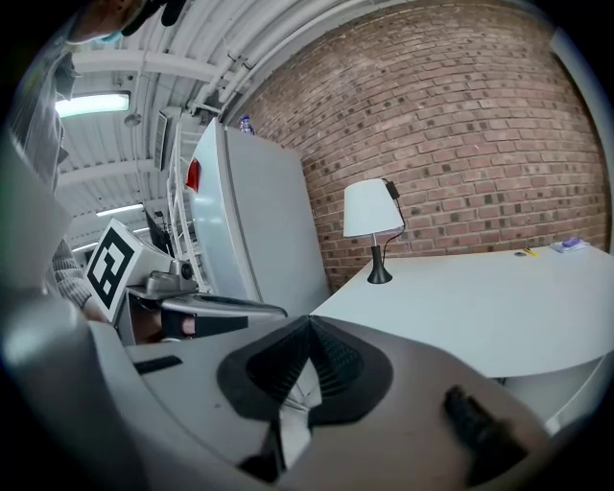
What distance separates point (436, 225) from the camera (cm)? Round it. about 58 cm
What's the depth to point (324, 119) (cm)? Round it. about 77 cm
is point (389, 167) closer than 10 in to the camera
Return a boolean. false
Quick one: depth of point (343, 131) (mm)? about 733 mm
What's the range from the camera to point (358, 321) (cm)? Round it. about 34 cm
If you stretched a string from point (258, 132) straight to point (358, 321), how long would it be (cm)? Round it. about 160 cm
